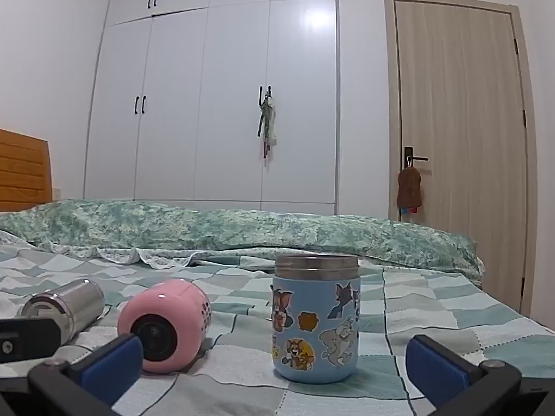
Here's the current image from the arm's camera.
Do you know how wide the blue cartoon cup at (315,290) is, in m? 0.076 metres
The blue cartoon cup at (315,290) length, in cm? 11.2 centimetres
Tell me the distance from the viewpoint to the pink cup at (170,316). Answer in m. 0.344 metres
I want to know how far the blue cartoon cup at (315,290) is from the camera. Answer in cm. 33.4 centimetres
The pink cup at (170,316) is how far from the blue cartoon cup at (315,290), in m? 0.129 metres
